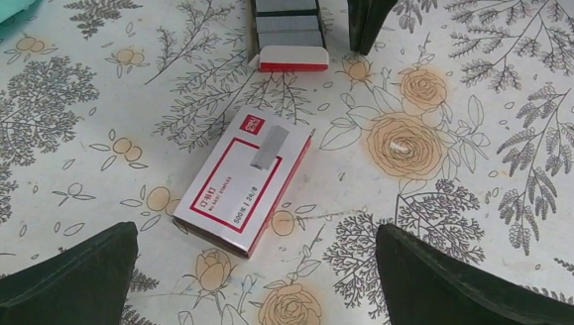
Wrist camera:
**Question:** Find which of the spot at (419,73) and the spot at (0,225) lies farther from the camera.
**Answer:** spot at (419,73)

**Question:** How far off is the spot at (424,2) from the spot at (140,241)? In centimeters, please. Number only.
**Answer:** 22.6

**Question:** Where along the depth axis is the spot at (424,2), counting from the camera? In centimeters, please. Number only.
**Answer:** 28.0

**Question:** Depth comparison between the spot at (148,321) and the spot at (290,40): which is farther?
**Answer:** spot at (290,40)

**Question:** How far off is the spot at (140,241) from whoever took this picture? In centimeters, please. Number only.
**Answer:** 19.2

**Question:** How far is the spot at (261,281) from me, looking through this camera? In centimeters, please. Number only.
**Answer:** 18.7

